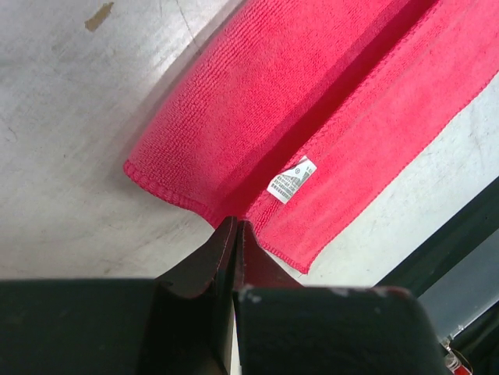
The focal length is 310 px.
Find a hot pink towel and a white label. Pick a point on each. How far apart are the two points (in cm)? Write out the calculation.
Hot pink towel: at (348, 85), depth ≈ 16.2 cm
White label: at (283, 187), depth ≈ 16.0 cm
Gap in the image plane ≈ 6.4 cm
Depth gap = 16.2 - 16.0 = 0.2 cm
Straight-line distance = √(gap in the image plane² + depth gap²) = √(6.4² + 0.2²) = 6.4 cm
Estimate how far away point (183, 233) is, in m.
0.176
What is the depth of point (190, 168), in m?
0.149
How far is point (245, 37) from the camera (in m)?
0.127
